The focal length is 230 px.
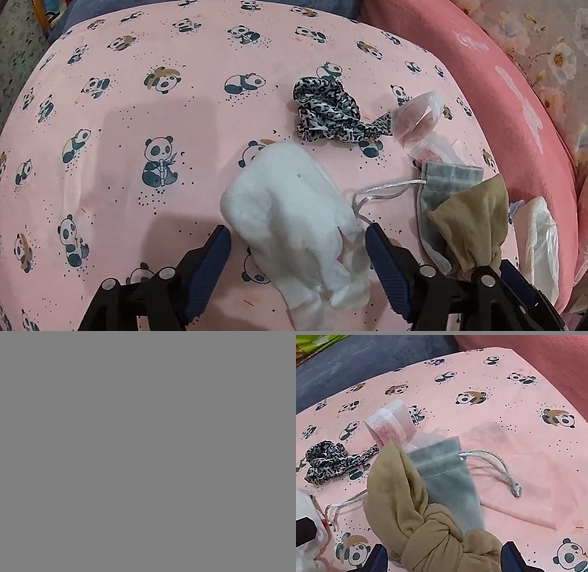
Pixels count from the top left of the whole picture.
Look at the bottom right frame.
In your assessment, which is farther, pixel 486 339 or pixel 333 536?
pixel 486 339

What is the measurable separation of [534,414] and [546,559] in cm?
14.5

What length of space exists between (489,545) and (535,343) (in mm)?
380

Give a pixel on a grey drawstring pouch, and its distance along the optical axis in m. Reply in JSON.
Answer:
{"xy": [450, 480], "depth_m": 0.163}

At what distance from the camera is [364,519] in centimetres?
18.0

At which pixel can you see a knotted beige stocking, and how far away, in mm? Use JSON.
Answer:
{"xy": [438, 540], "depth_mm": 109}

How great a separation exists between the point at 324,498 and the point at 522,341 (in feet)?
1.362

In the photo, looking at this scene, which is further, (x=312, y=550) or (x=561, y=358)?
(x=561, y=358)

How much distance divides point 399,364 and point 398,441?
450mm

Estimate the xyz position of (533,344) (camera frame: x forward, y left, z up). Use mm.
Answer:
(368, -164, 207)

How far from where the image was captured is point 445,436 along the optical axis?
0.224 meters

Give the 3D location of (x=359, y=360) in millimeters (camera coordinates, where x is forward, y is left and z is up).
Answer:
(541, 210, 249)

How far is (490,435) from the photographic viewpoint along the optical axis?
8.30 inches

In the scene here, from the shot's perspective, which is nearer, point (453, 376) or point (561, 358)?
point (453, 376)

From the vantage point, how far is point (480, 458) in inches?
7.67

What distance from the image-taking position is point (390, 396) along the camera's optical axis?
0.303 metres

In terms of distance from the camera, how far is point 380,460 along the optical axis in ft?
0.435

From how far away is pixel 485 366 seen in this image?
309mm

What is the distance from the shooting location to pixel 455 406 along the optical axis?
25.5 cm
